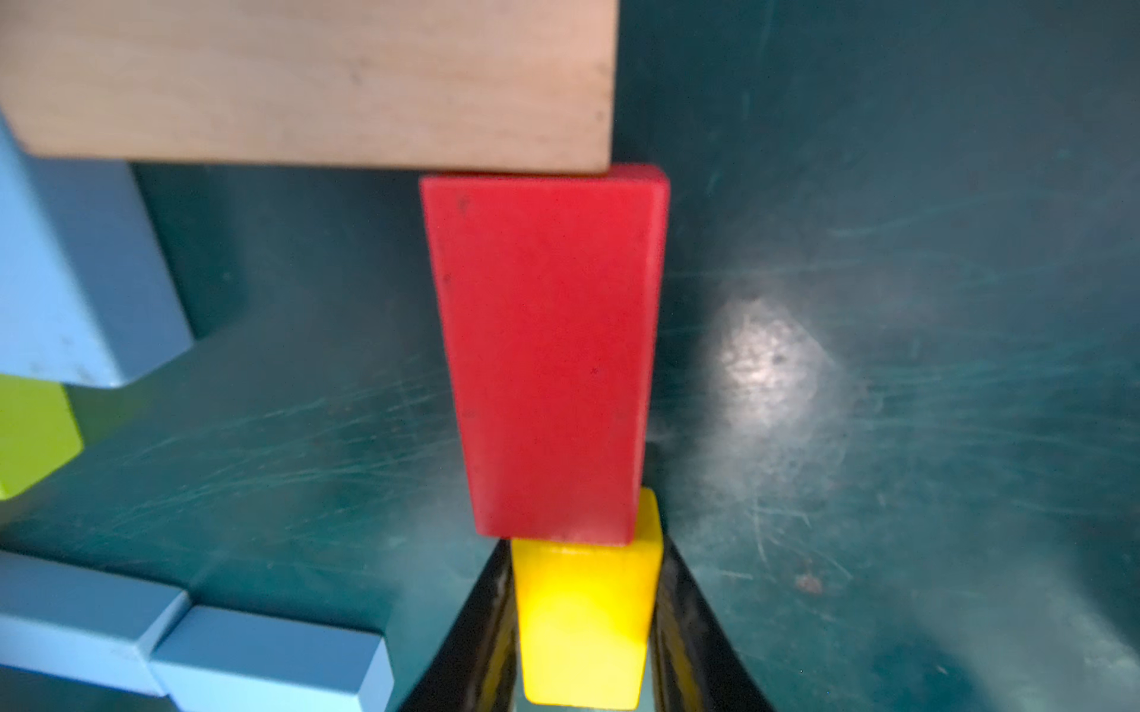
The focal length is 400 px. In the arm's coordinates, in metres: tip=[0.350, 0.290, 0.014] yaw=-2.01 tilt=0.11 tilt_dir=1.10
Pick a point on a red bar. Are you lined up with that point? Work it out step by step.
Red bar: pixel (564, 428)
Going straight down, the gripper lands at: (587, 578)
Error right in the picture ~ -0.004 m
Error up in the picture ~ 0.052 m
Picture right, in the arm's axes = (cos(yaw), sin(yaw)) = (cos(-2.01), sin(-2.01)) = (-0.425, -0.905)
Picture up, in the arm's axes = (-sin(yaw), cos(yaw)) = (0.905, -0.425)
Move = error right * picture right + error up * picture up = -0.004 * (-0.425, -0.905) + 0.052 * (0.905, -0.425) = (0.049, -0.018) m
New position = tip + move = (0.350, 0.290) + (0.049, -0.018) = (0.399, 0.272) m
Length of the move = sqrt(0.049**2 + (-0.018)**2) = 0.052 m
Lined up (within 0.02 m)? 0.052 >= 0.02, so no
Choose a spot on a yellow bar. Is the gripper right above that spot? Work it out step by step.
Yellow bar: pixel (583, 587)
Going straight down, the gripper lands at: (587, 578)
Error right in the picture ~ -0.001 m
Error up in the picture ~ 0.015 m, ignoring height (the point only appears below the landing spot because of the viewpoint)
Picture right, in the arm's axes = (cos(yaw), sin(yaw)) = (cos(-2.01), sin(-2.01)) = (-0.425, -0.905)
Picture up, in the arm's axes = (-sin(yaw), cos(yaw)) = (0.905, -0.425)
Move = error right * picture right + error up * picture up = -0.001 * (-0.425, -0.905) + 0.015 * (0.905, -0.425) = (0.014, -0.005) m
New position = tip + move = (0.350, 0.290) + (0.014, -0.005) = (0.364, 0.285) m
Length of the move = sqrt(0.014**2 + (-0.005)**2) = 0.015 m
Lined up (within 0.02 m)? 0.015 < 0.02, so yes
